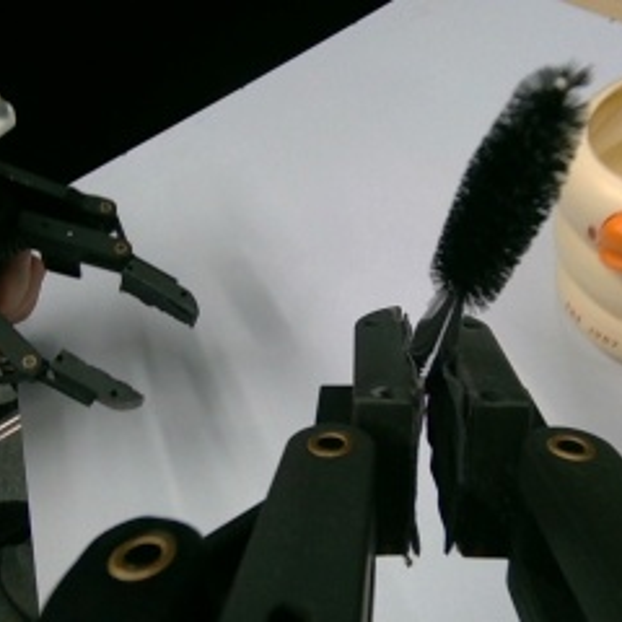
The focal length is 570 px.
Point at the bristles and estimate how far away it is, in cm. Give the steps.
Position in the image: (511, 182)
Edge pixels: (473, 161), (554, 202)
Apparent size = sqrt((554 - 473)^2 + (202 - 161)^2) = 91 px
Real size ≈ 1.2 cm
Depth = focal length * real size / apparent size = 570 * 1.2 / 91 = 7.5 cm
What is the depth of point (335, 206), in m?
0.387
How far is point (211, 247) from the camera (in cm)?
40.2
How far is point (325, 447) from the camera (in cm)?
7.4
